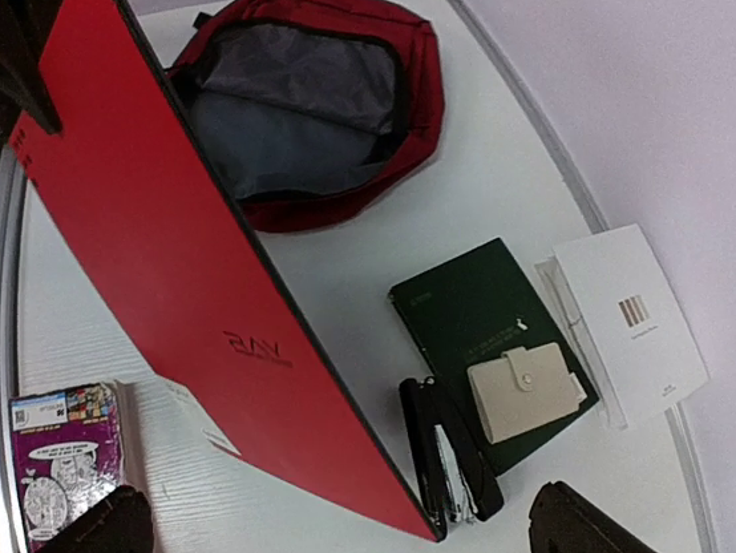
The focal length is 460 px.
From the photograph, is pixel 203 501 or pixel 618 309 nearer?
pixel 203 501

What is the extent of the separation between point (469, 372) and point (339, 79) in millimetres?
382

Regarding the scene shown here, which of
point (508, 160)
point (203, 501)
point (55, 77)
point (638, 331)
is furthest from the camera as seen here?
point (508, 160)

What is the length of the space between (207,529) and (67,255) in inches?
12.96

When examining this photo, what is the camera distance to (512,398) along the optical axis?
415 mm

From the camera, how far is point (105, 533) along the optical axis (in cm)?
7.0

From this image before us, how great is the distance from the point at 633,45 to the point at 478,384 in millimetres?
454

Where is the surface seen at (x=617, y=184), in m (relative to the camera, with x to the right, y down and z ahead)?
(0.340, -0.126, 0.554)

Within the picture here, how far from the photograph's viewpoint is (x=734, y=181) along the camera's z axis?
37.6 centimetres

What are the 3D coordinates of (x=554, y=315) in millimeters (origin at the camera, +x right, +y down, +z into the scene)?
(212, 44, 491)

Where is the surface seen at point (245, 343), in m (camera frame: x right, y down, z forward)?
(-0.052, 0.028, 0.188)

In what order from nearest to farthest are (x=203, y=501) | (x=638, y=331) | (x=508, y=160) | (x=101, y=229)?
(x=101, y=229) < (x=203, y=501) < (x=638, y=331) < (x=508, y=160)

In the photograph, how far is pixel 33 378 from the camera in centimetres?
37.4

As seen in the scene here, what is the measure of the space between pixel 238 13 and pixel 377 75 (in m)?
0.24

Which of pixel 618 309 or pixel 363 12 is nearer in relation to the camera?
pixel 618 309

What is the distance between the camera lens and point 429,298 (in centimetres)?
46.6

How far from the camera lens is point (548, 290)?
19.79 inches

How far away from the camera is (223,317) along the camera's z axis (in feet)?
0.60

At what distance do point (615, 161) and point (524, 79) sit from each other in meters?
0.23

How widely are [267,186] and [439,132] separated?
236 millimetres

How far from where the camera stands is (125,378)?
395 millimetres

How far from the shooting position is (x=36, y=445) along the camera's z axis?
12.89 inches

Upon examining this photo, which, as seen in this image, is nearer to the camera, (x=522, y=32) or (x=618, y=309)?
(x=618, y=309)
